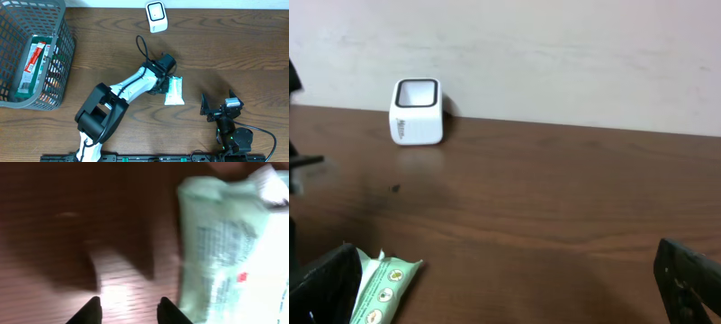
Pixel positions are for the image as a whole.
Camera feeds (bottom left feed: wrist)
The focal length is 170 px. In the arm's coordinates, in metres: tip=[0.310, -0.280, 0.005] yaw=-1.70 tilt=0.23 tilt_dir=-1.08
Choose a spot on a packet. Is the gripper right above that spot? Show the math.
Packet: at (233, 255)
Where the gripper would land: (122, 292)
Gap right in the picture ≈ 0.046 m
Gap up in the picture ≈ 0.033 m
Picture right, in the arm's axes = (cos(yaw), sin(yaw)) = (cos(-1.70), sin(-1.70)) = (-0.129, -0.992)
Picture up, in the arm's axes = (-sin(yaw), cos(yaw)) = (0.992, -0.129)
Move = gap right · picture right + gap up · picture up = 0.046 · (-0.129, -0.992) + 0.033 · (0.992, -0.129) = (0.027, -0.050) m
New position = tip + move = (0.310, -0.280) + (0.027, -0.050) = (0.337, -0.330) m
Distance to move = √(0.027² + (-0.050)²) = 0.057 m
Lined up (within 0.02 m)? 0.057 ≥ 0.02, so no
